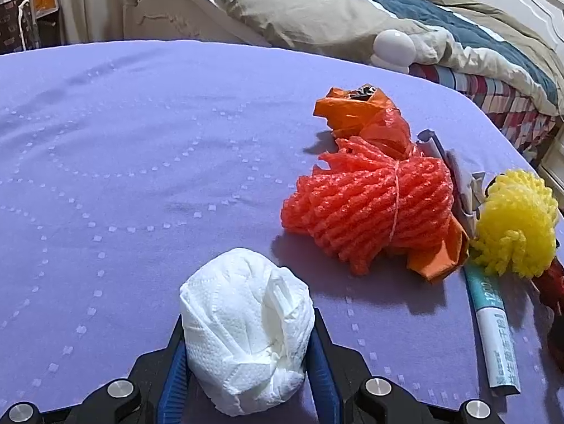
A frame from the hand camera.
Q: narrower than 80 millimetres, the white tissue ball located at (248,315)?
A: Yep
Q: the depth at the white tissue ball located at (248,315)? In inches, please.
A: 4.0 inches
